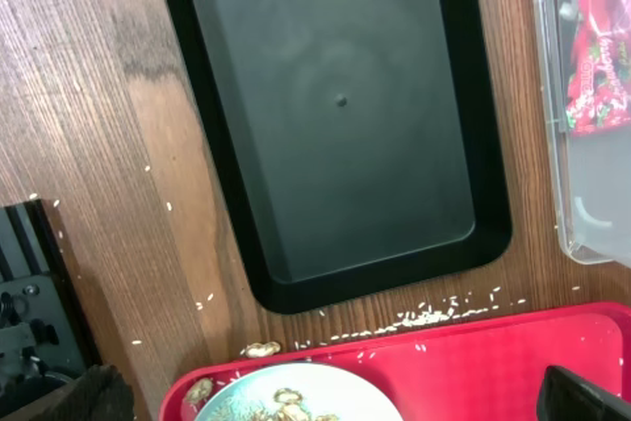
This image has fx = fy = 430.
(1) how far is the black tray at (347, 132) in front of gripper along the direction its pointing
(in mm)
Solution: About 246 mm
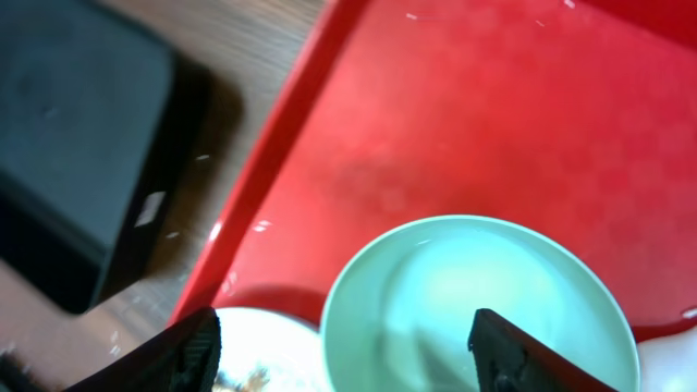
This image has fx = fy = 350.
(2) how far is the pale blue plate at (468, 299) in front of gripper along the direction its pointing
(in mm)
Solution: About 70 mm
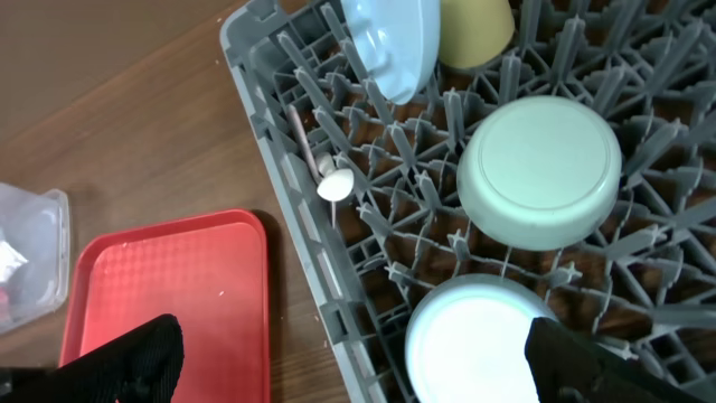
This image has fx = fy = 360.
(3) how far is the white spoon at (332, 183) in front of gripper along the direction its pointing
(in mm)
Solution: About 195 mm
